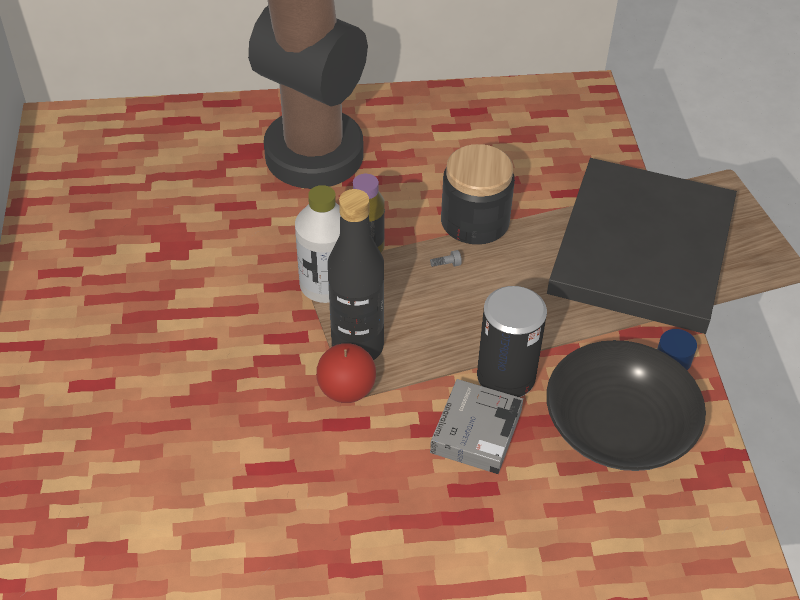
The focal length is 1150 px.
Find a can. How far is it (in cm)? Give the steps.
Pixel: (511, 340)
Edge pixels: (501, 391), (519, 286)
Size in the image = √((519 − 501)² + (391 − 286)²) = 107 px
Physical size ≈ 12.1 cm
Depth = focal length × physical size / size in the image = 1150 × 12.1 / 107 = 130.0 cm
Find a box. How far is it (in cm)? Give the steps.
Pixel: (476, 426)
Edge pixels: (442, 414), (511, 437)
Size in the image = √((511 − 442)² + (437 − 414)²) = 73 px
Physical size ≈ 7.8 cm
Depth = focal length × physical size / size in the image = 1150 × 7.8 / 73 = 122.9 cm
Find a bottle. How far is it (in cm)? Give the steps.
Pixel: (356, 279)
Edge pixels: (328, 274), (383, 274)
Size in the image = 383 − 328 = 55 px
Physical size ≈ 5.8 cm
Depth = focal length × physical size / size in the image = 1150 × 5.8 / 55 = 121.3 cm
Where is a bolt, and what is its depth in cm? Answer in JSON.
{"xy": [448, 259], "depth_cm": 139.6}
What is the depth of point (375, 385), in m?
1.287
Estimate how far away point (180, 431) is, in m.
1.247
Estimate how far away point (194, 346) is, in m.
1.324
